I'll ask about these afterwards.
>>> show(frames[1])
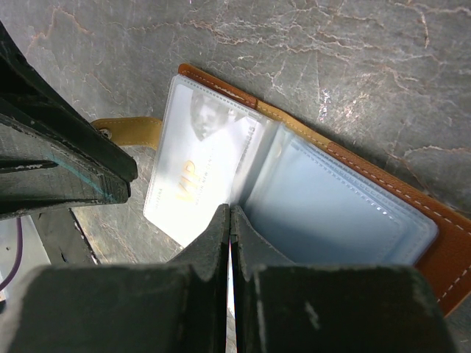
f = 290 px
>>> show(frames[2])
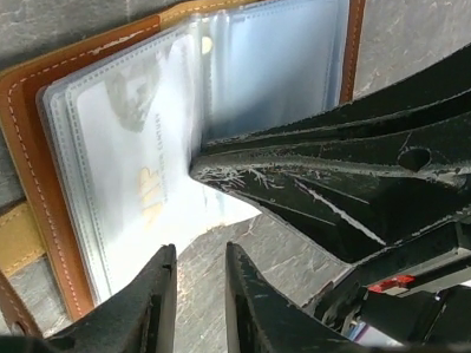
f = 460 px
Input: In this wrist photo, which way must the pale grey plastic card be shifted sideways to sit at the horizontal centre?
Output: right
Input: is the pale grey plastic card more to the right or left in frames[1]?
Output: right
